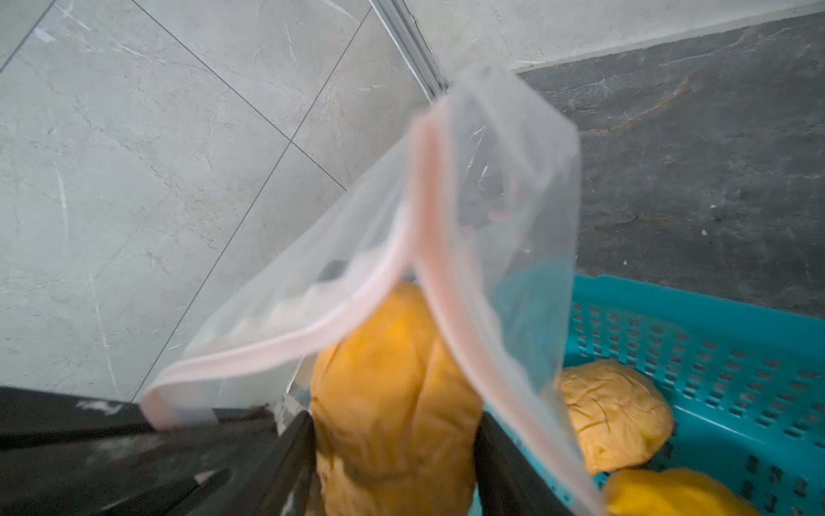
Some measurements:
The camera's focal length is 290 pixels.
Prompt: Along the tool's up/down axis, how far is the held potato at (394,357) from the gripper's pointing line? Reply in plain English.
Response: 28 mm up relative to the gripper axis.

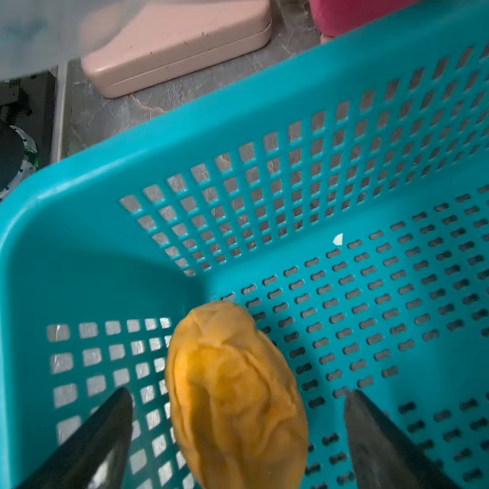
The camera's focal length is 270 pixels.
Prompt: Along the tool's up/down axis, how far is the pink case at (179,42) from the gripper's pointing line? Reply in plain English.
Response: 126 mm up relative to the gripper axis.

